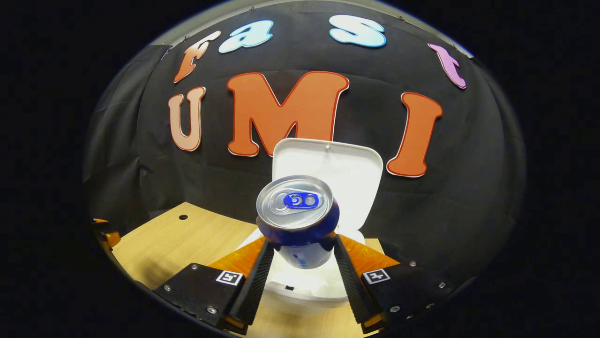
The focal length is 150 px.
Straight-line distance, the blue pop can @ (297, 218) to the point at (263, 158): 38 centimeters.
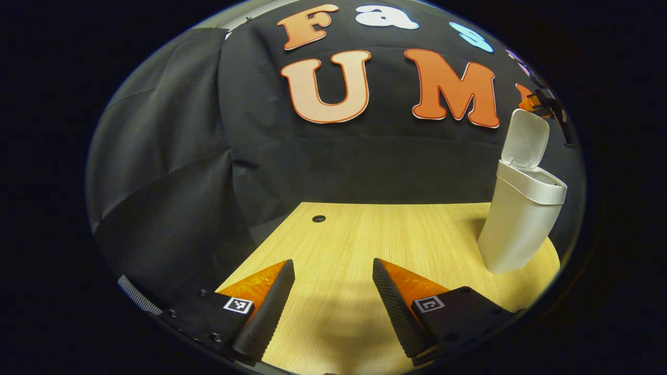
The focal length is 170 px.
Straight-line distance, the point at (339, 101) to the bare wooden tabletop @ (365, 239): 43 centimeters.
